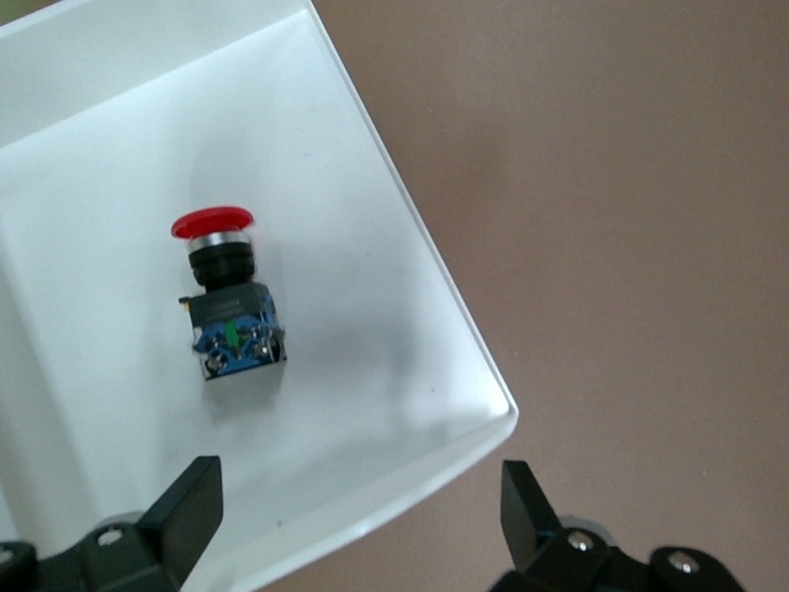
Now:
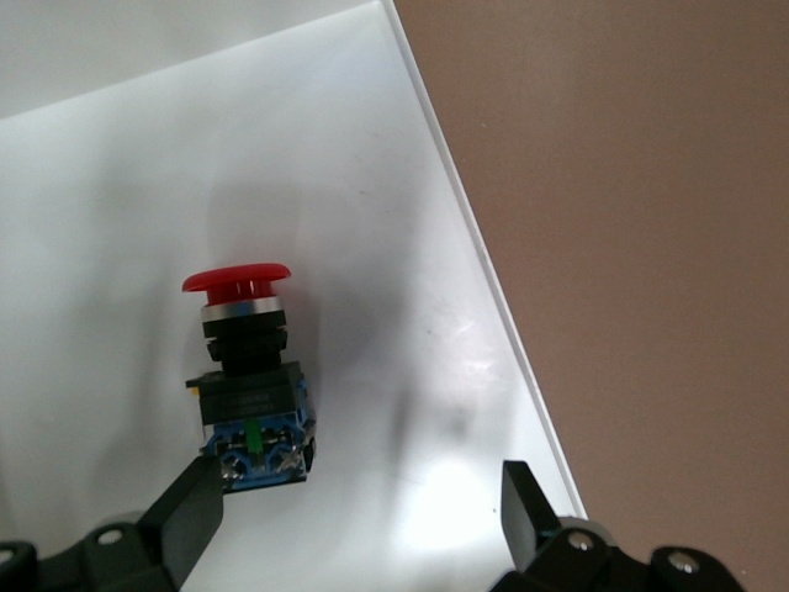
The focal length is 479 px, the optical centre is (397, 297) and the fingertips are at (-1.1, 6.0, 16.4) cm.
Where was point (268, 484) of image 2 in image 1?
[245, 367]
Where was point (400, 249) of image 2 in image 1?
[339, 194]
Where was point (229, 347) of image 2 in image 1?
[208, 269]
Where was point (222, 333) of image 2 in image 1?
[202, 259]
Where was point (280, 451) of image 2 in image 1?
[252, 343]
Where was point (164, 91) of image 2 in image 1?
[153, 94]
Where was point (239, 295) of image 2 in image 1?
[212, 230]
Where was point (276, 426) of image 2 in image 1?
[247, 324]
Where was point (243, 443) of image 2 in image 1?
[224, 340]
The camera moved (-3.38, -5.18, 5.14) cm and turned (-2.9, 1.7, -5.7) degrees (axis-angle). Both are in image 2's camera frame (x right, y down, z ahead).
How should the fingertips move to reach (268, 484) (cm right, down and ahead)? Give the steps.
In image 1: (245, 367)
Lens distortion: small
With the camera's turn undone = (245, 367) rotated by (2.9, -1.7, 5.7) degrees = (225, 327)
Parallax in y = 327 - 484 = -157 px
Pixels from centre = 327 - 297 = 30 px
Depth = (focal length × move down - pixels from centre × move ahead) / parallax = (479 × (-5.18) - 30 × 5.14) / (-157) = (-2481.22 - 154.2) / (-157) = -2635.42 / (-157) = 16.8 cm
Right of the camera = (x - centre x) × depth / focal length = (268 - 397) × 16.8 / 479 = -4.5 cm
Down from the camera = (y - centre y) × depth / focal length = (484 - 297) × 16.8 / 479 = 6.6 cm
From the fingertips = (right, down, depth) - fingertips = (-4.5, 6.6, 16.8) - (-1.1, 6.0, 16.4) = (-3.4, 0.6, 0.4) cm
Between the fingers? maybe
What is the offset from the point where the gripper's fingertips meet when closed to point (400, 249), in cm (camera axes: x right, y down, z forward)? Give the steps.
In image 1: (339, 194)
Lens distortion: small
With the camera's turn undone = (339, 194) rotated by (2.9, -1.7, 5.7) degrees = (336, 162)
Parallax in y = 162 - 249 = -87 px
Pixels from centre = 162 - 297 = -135 px
Depth = (focal length × move down - pixels from centre × move ahead) / parallax = (479 × (-5.18) - (-135) × 5.14) / (-87) = (-2481.22 - (-693.9)) / (-87) = -1787.32 / (-87) = 20.5 cm
Right of the camera = (x - centre x) × depth / focal length = (400 - 397) × 20.5 / 479 = 0.1 cm
Down from the camera = (y - centre y) × depth / focal length = (249 - 297) × 20.5 / 479 = -2.1 cm
From the fingertips = (right, down, depth) - fingertips = (0.1, -2.1, 20.5) - (-1.1, 6.0, 16.4) = (1.2, -8.1, 4.1) cm
Between the fingers? no
